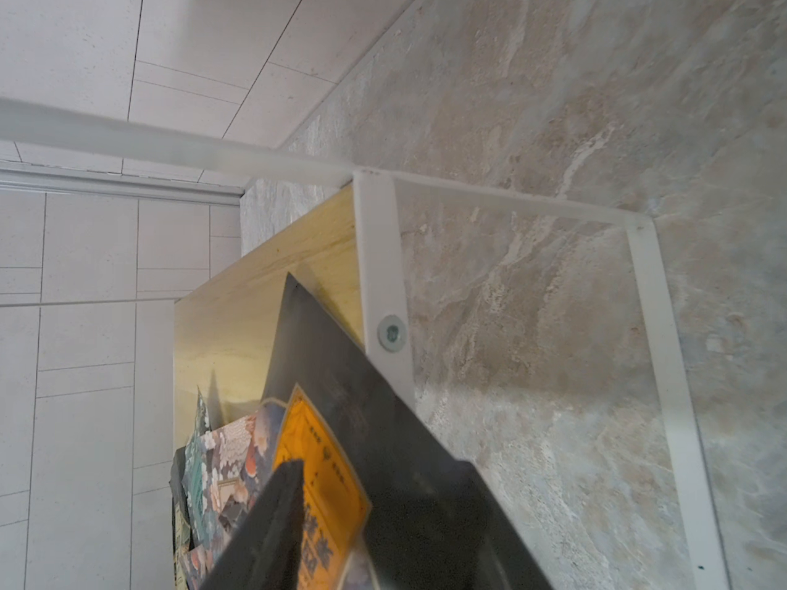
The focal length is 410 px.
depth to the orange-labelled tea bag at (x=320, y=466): 10 cm
